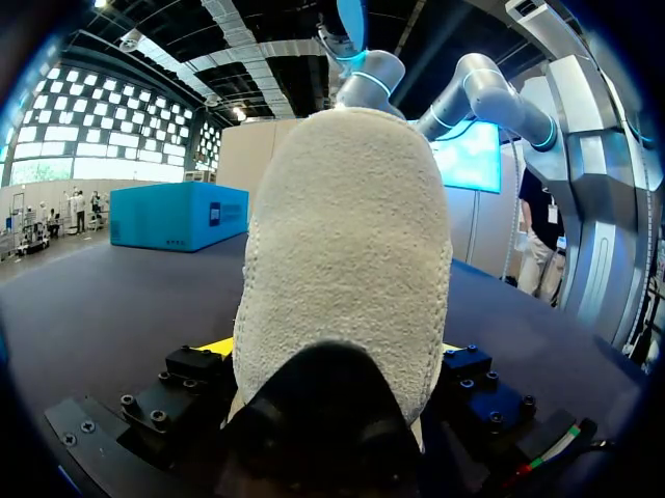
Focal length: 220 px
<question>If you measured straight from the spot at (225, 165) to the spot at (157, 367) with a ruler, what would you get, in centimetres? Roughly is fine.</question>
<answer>~287 centimetres</answer>
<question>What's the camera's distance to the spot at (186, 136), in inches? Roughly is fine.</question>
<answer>About 205 inches.</answer>
